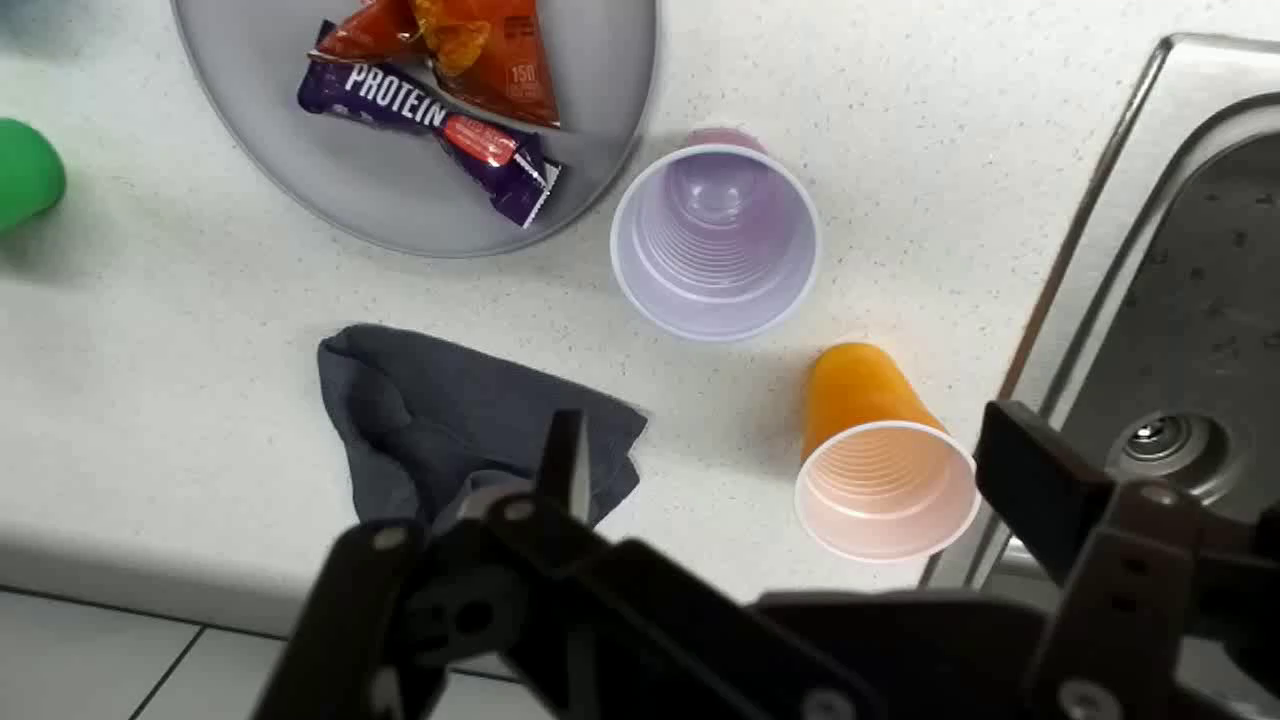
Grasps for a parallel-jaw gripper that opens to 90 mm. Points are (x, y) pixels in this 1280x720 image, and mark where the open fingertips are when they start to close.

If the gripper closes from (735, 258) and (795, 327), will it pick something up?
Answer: Yes

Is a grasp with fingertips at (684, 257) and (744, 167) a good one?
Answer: No

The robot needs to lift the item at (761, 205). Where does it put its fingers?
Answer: [[691, 169], [696, 111]]

